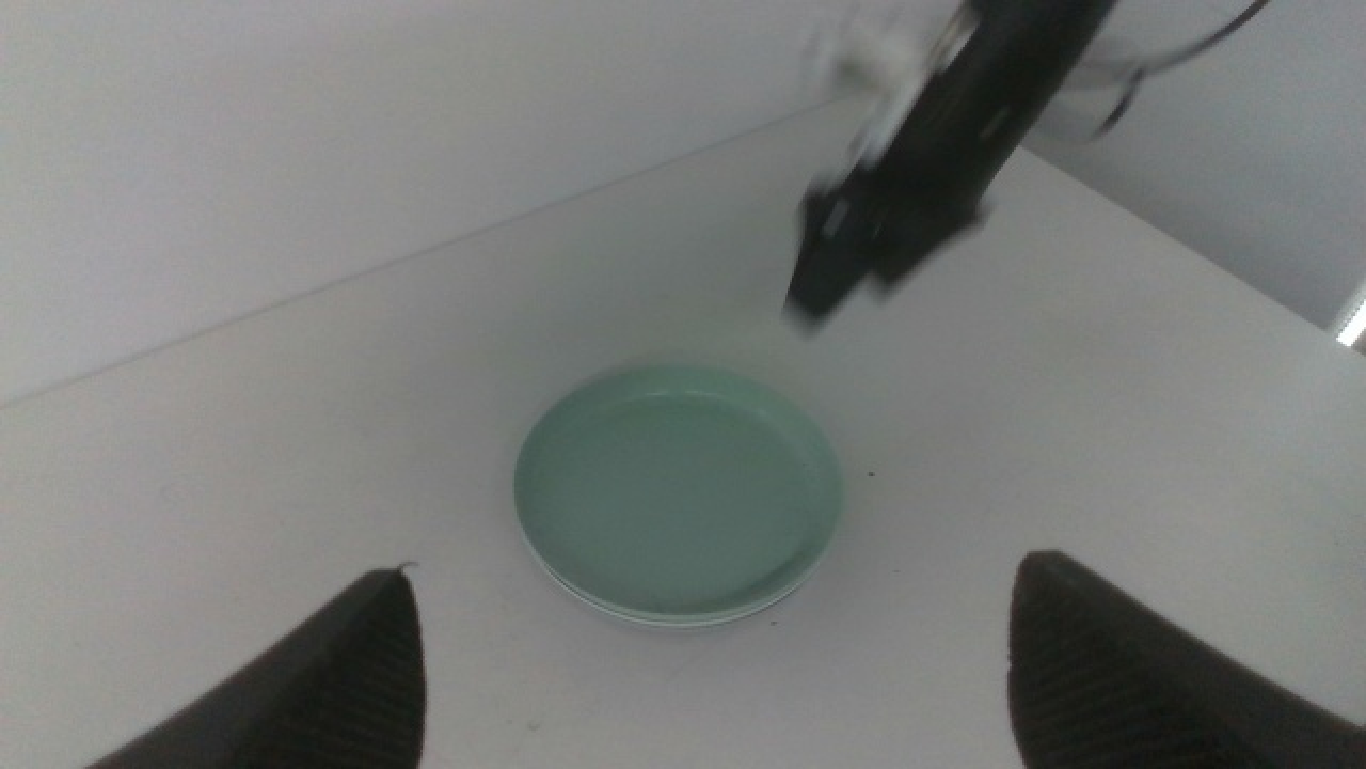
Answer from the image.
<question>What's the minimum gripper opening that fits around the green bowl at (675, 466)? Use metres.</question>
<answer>0.186 metres, roughly.</answer>
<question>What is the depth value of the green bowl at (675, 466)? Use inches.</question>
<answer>I'd estimate 22.9 inches.</answer>
